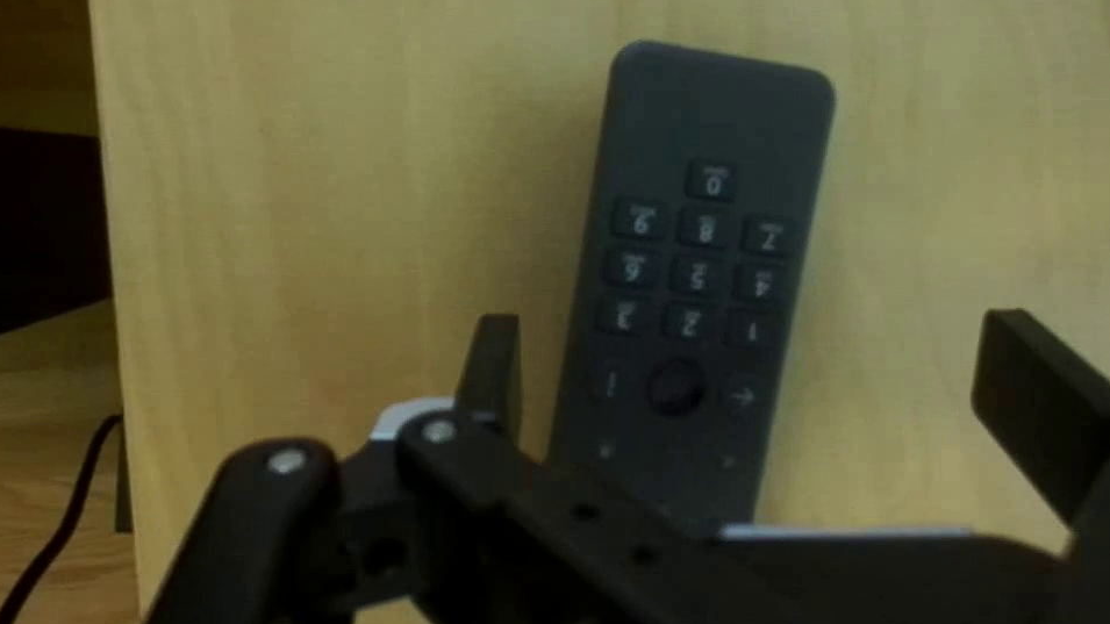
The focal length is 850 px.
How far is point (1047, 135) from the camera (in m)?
0.212
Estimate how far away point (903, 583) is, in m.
0.088
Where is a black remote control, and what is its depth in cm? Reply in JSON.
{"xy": [714, 117], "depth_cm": 17.0}
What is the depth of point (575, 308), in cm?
17.3
